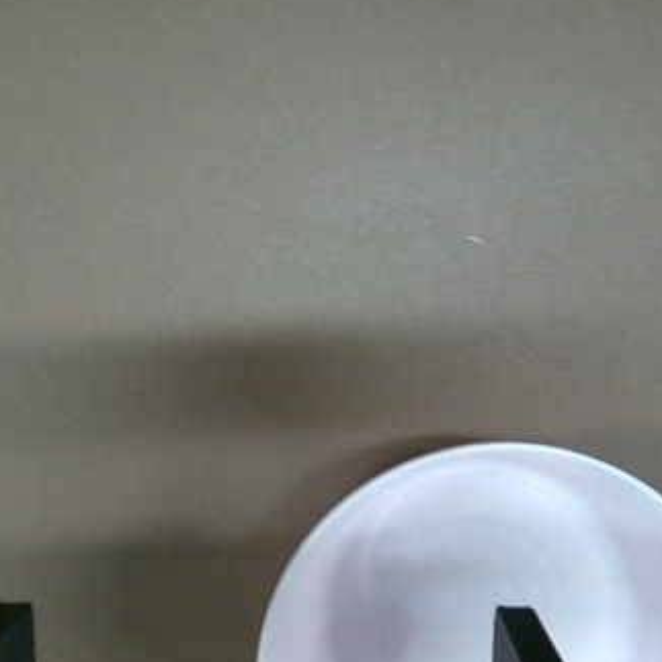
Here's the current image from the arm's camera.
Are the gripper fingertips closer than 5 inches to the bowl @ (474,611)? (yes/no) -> yes
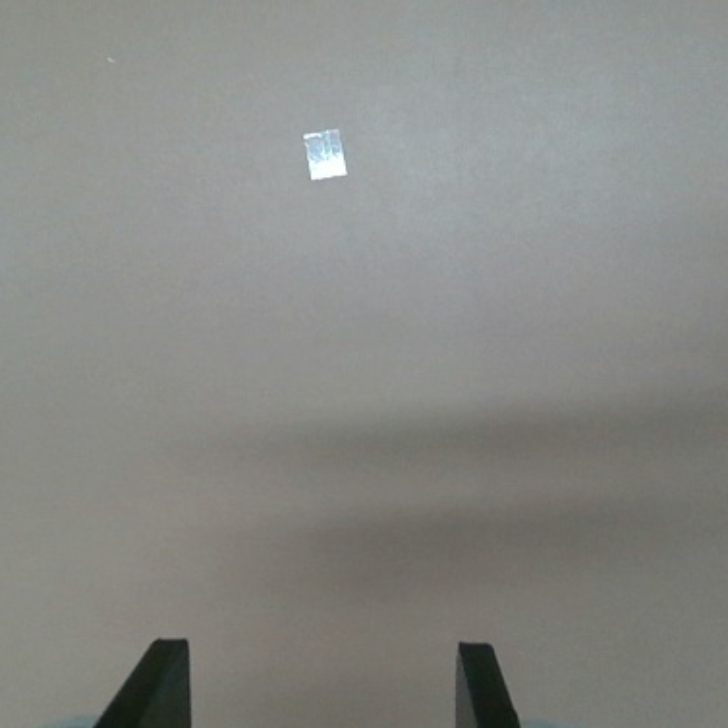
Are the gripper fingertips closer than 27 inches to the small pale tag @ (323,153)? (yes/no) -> yes
